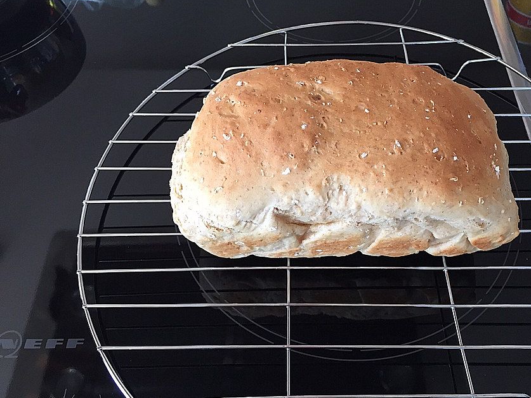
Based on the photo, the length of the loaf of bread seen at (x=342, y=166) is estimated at 7.7in.
